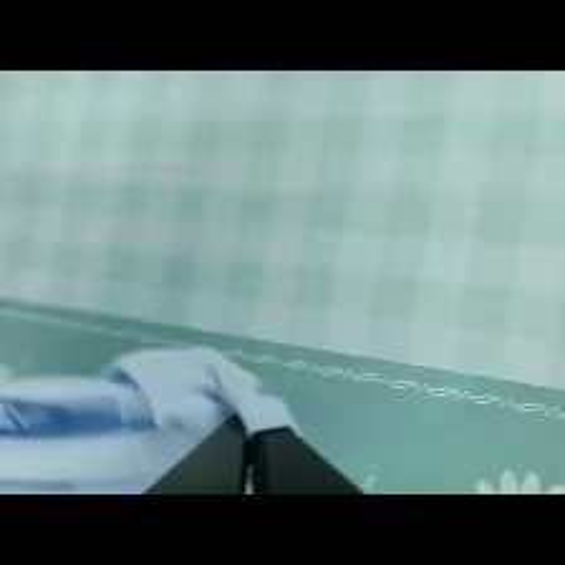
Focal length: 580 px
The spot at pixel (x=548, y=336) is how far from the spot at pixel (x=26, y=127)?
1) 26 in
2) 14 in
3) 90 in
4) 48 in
1) 26 in

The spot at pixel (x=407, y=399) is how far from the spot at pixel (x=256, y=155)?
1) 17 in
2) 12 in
2) 12 in

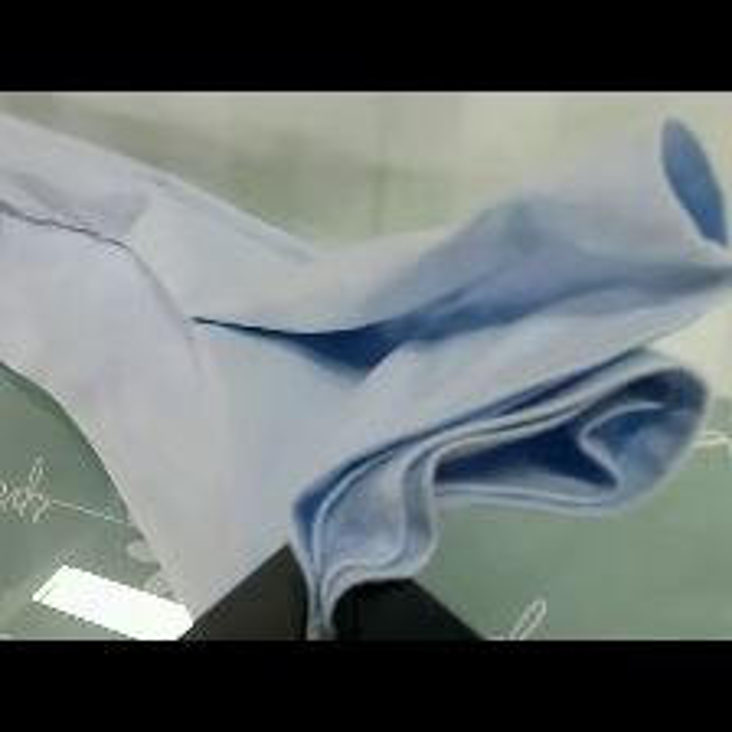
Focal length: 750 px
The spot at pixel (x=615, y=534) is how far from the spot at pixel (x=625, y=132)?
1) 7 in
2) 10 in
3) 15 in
1) 7 in

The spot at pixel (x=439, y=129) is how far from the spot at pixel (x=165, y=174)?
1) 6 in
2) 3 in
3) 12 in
1) 6 in

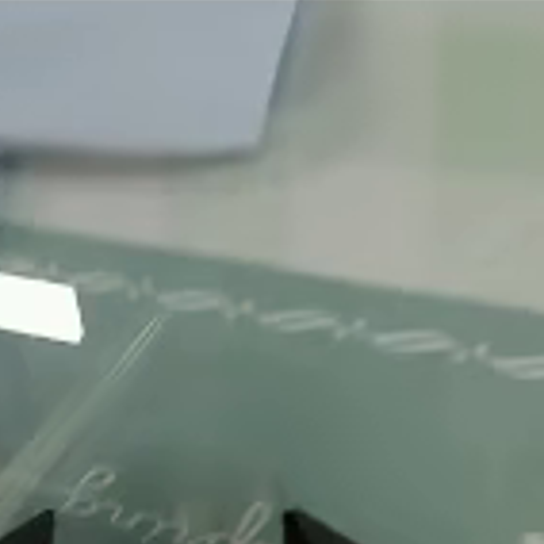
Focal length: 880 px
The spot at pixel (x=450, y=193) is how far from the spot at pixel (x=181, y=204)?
3 in

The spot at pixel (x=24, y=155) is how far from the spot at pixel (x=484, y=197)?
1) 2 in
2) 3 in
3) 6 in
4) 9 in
3) 6 in

